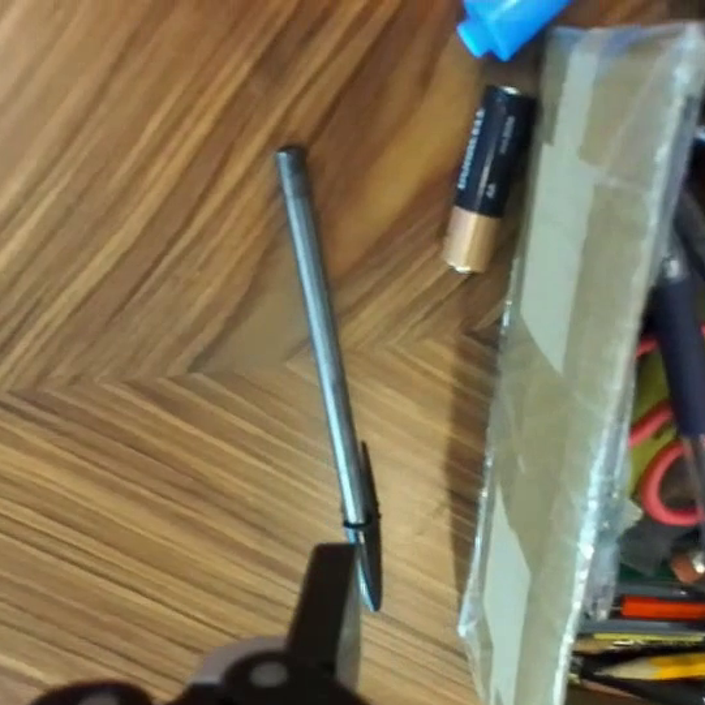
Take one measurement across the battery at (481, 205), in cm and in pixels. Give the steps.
Physical span ≈ 5.0 cm
Edge pixels: (464, 272), (513, 87)
Apparent span = √((513 - 464)² + (272 - 87)²) = 191 px
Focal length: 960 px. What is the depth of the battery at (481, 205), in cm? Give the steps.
Distance = focal length · physical span / apparent span = 960 · 5.0 / 191 = 25.1 cm
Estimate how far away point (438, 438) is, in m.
0.303
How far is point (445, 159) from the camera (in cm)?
26.8
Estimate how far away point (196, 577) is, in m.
0.312
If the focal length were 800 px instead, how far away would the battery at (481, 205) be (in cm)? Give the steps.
Distance = focal length · physical span / apparent span = 800 · 5.0 / 191 = 20.9 cm
